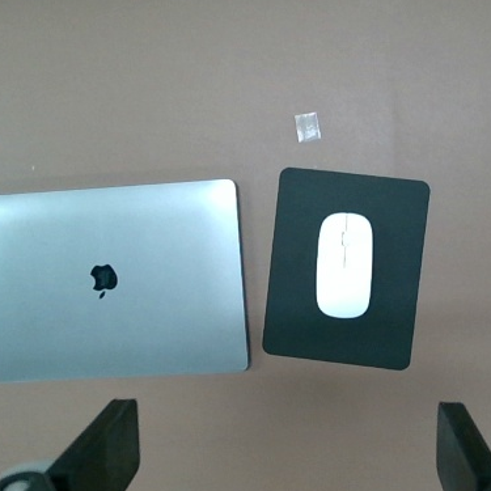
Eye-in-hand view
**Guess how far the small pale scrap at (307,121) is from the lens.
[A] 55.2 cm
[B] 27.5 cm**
[A]

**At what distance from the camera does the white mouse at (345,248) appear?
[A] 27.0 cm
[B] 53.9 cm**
[B]

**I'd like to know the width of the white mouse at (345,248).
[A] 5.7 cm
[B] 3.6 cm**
[A]

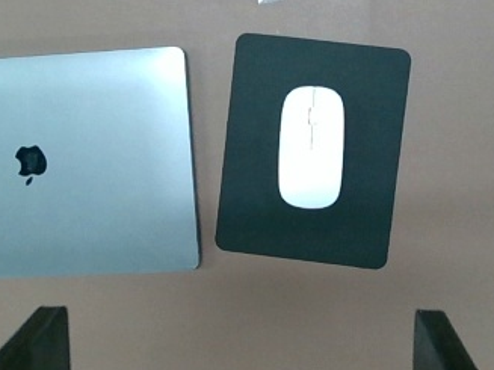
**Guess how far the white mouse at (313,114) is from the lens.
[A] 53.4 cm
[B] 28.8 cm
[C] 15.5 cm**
[A]

